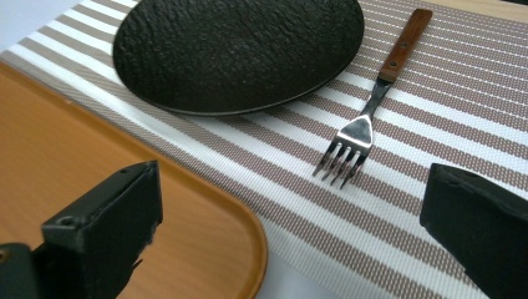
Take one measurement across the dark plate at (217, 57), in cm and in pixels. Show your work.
Physical size ≈ 18.7 cm
Opposite edges: (113, 57), (353, 57)
Apparent size = 353 − 113 = 240 px
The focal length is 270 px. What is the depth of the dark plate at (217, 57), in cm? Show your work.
Distance = focal length × physical size / apparent size = 270 × 18.7 / 240 = 21.0 cm
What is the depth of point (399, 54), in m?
0.21
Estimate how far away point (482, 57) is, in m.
0.21
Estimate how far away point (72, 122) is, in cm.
20.8
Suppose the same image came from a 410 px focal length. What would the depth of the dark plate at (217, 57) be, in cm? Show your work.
Distance = focal length × physical size / apparent size = 410 × 18.7 / 240 = 31.9 cm
